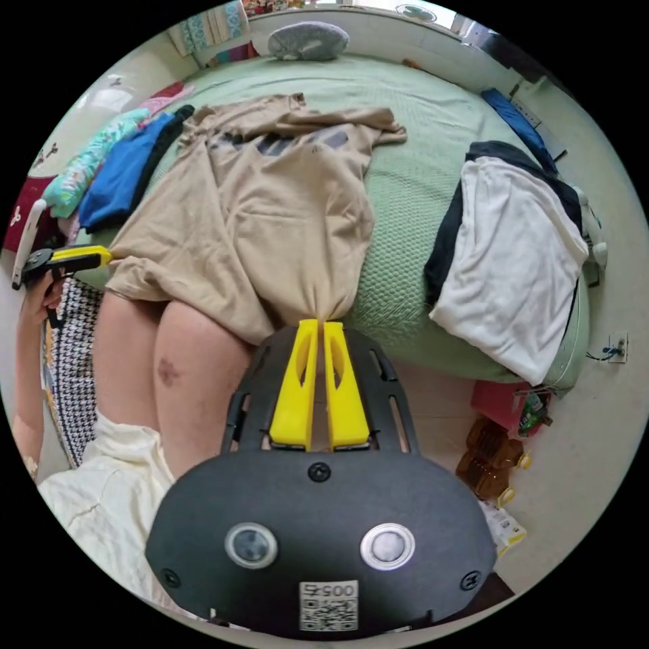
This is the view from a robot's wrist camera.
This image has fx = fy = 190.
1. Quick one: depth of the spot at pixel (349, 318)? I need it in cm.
approx. 21.7 centimeters
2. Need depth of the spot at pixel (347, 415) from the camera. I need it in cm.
approx. 6.7 centimeters
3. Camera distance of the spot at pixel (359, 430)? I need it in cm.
approx. 6.2 centimeters
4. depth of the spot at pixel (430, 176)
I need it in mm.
approx. 204 millimeters
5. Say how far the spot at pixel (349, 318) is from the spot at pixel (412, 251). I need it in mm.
approx. 113 millimeters
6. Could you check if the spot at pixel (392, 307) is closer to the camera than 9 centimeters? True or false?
false
